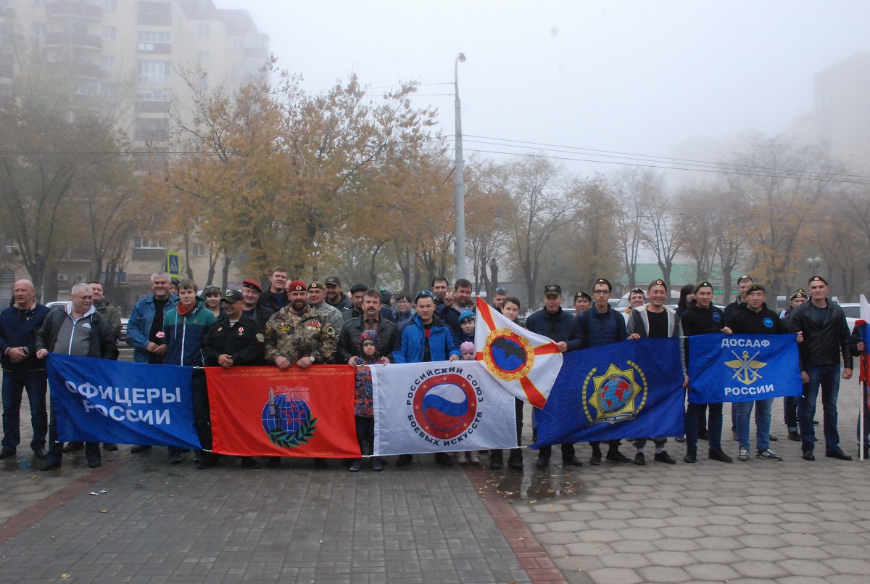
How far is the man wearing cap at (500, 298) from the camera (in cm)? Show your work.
Endpoints: (504, 288), (496, 310)
Actual size ≈ 32.0 cm
Apparent size = √((504 - 496)² + (310 - 288)²) = 23 px
Focal length ≈ 720 px
Distance = focal length × actual size / apparent size = 720 × 32.0 / 23 = 1001.7 cm
